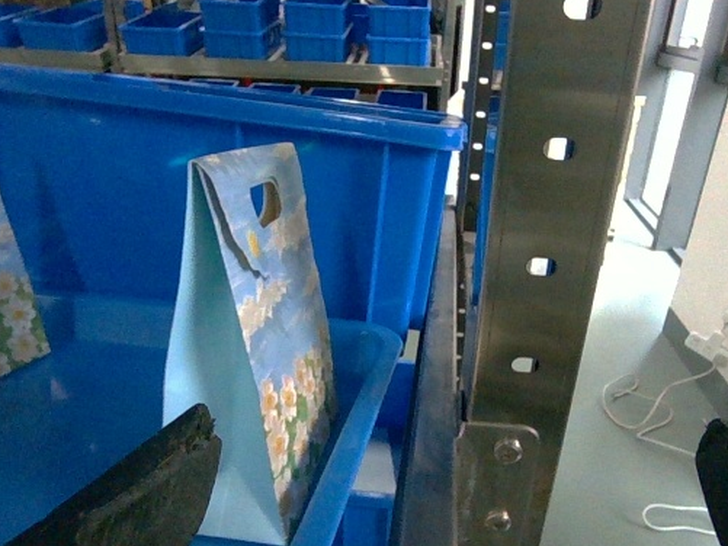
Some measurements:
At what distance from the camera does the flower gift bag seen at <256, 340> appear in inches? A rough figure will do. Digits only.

9

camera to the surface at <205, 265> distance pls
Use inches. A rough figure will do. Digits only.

8

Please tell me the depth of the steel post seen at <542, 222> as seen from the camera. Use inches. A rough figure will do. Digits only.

9

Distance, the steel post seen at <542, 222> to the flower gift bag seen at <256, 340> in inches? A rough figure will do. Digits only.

5

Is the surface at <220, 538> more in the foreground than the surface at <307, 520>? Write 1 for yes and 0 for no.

0

